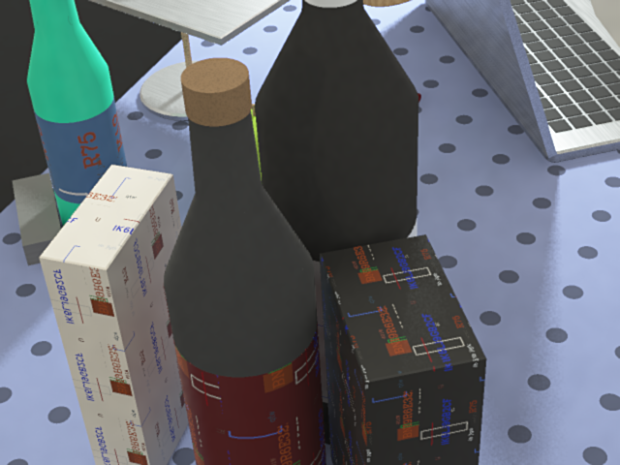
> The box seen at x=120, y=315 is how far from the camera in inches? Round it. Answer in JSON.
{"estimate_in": 23}
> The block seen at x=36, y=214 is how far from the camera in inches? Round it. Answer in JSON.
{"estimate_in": 34}
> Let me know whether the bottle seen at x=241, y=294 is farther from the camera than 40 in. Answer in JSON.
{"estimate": false}
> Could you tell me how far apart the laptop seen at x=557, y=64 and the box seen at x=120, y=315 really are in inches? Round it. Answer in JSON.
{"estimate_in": 23}
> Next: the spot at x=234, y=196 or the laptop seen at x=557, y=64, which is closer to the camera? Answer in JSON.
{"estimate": "spot at x=234, y=196"}
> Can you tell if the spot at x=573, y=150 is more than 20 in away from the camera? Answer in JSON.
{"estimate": true}
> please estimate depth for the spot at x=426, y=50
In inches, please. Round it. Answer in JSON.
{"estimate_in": 42}
